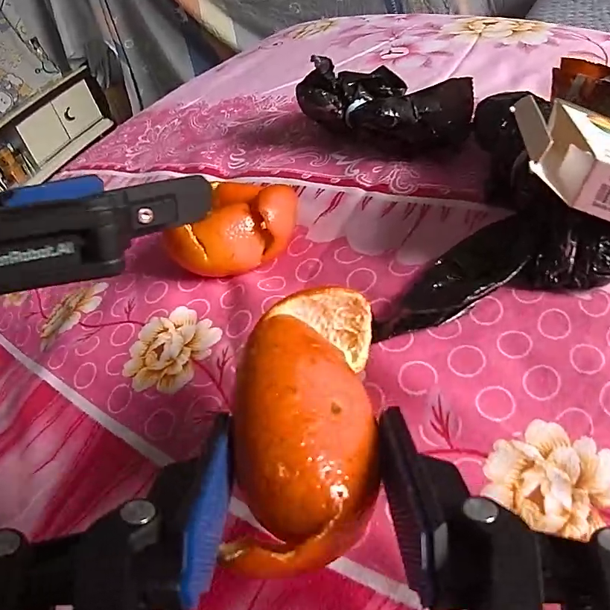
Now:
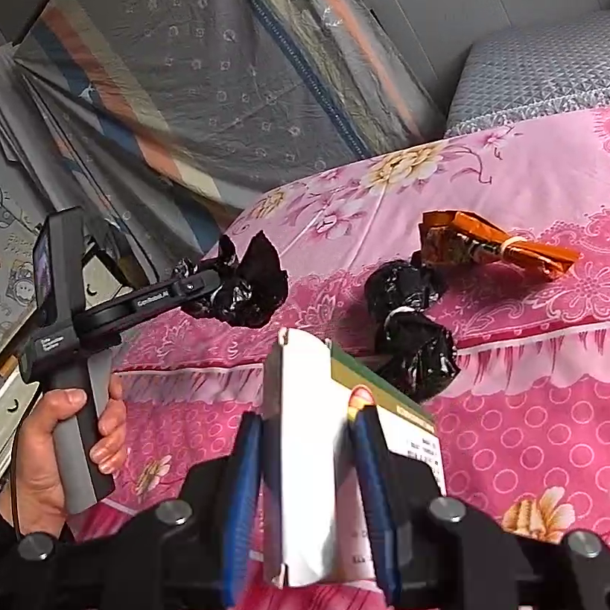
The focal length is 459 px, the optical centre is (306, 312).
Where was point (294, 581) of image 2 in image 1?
moved
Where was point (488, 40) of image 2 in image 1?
out of view
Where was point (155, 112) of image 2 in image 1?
out of view
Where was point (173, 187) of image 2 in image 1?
[187, 22]
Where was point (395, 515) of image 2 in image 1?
on the gripper
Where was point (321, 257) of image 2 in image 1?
hidden
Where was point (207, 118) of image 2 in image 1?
out of view
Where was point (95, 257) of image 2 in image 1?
[83, 82]
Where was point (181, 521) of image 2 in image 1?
on the gripper
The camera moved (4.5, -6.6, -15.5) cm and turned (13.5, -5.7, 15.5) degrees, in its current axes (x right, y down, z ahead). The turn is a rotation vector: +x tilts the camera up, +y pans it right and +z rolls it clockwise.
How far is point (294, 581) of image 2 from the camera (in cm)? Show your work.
Match in image 1: it moved, so can't triangulate
Depth ≈ 8.9 cm
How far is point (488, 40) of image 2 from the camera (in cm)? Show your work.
Match in image 1: out of view, so can't triangulate
Depth ≈ 141.5 cm
